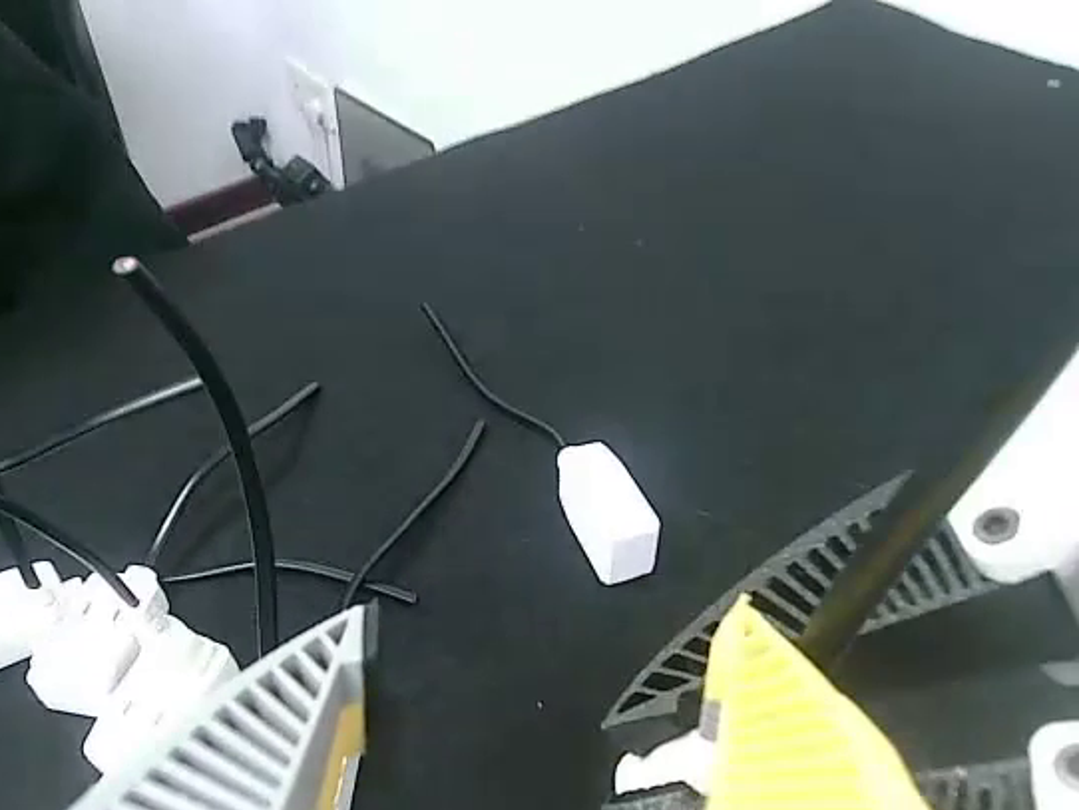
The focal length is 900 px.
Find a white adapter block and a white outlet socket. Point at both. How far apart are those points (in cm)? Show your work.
White adapter block: pixel (612, 518), depth ≈ 30.7 cm
White outlet socket: pixel (311, 90), depth ≈ 168.4 cm
Difference across the image ≈ 76.5 cm
Depth difference = 168.4 − 30.7 = 137.7 cm
Total distance = √(difference across the image² + depth difference²) = √(76.5² + 137.7²) = 157.5 cm
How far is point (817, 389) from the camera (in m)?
0.359
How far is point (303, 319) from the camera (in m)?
0.409
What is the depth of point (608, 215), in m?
0.438
